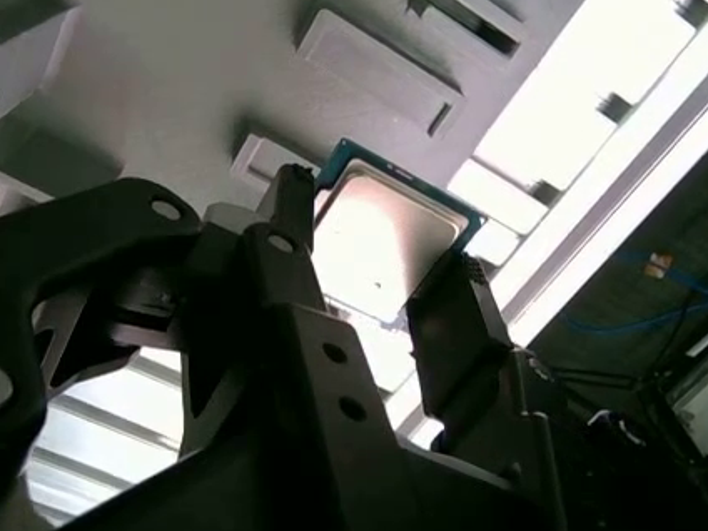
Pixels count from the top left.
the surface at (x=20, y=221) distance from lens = 9 centimetres
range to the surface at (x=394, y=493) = 7 centimetres
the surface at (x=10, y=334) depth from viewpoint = 7 centimetres
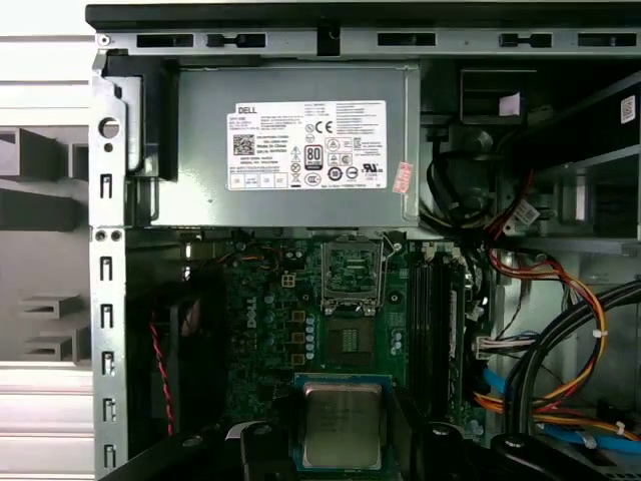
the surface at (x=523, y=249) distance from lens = 31 centimetres
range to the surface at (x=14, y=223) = 28 centimetres
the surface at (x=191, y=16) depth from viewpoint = 18 centimetres
